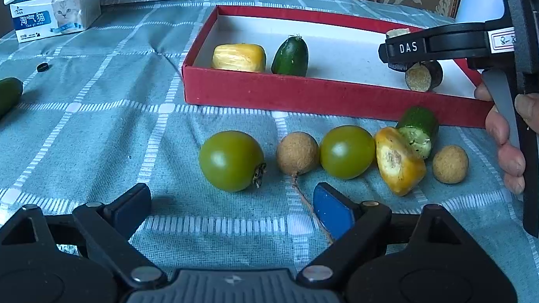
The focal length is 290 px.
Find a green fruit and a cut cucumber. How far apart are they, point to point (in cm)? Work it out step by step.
Green fruit: at (230, 156), depth ≈ 15.1 cm
Cut cucumber: at (418, 126), depth ≈ 17.3 cm
Difference in the image plane ≈ 13.1 cm
Depth difference = 17.3 - 15.1 = 2.2 cm
Straight-line distance = √(difference in the image plane² + depth difference²) = √(13.1² + 2.2²) = 13.3 cm
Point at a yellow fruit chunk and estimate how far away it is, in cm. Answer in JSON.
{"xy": [401, 167], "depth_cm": 14.3}
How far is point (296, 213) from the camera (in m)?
0.151
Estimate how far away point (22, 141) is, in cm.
19.2
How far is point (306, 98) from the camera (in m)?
0.217
